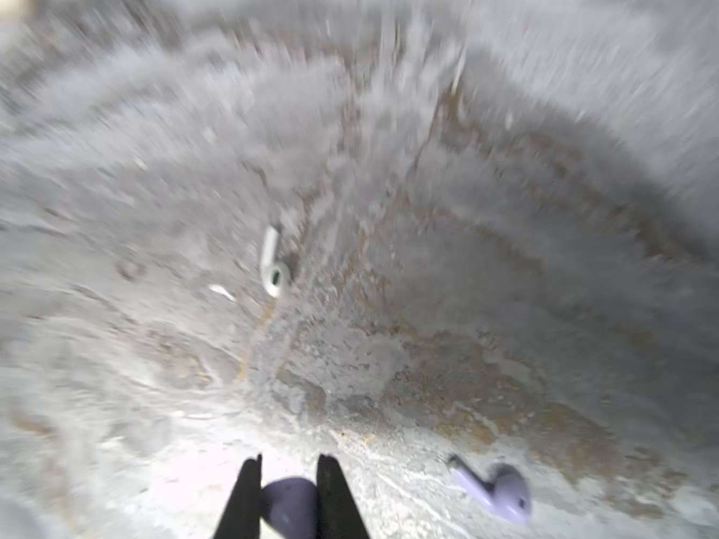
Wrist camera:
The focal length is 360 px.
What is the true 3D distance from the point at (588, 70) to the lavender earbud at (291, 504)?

8.6 inches

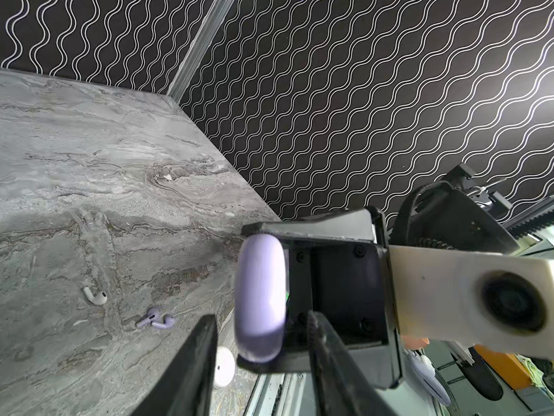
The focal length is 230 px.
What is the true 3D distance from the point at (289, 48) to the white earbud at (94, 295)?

29.5 inches

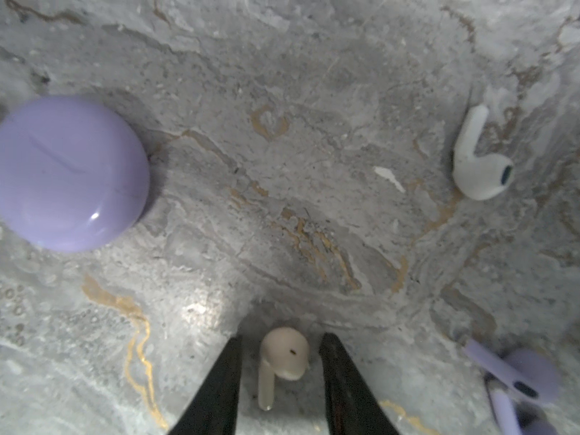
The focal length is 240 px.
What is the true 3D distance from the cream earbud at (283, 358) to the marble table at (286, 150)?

2.9 inches

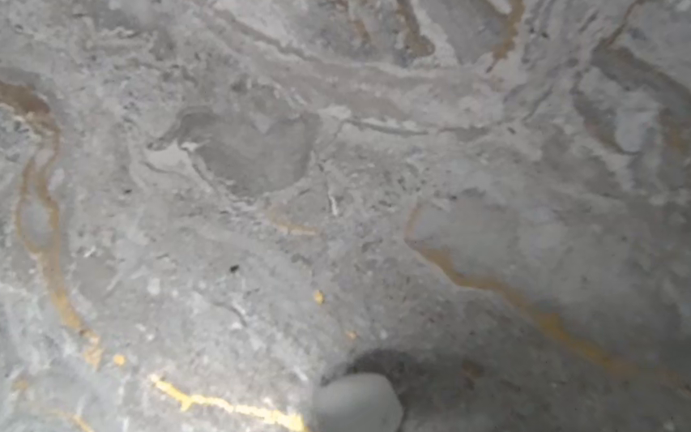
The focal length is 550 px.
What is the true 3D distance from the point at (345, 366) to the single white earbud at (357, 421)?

0.4 inches

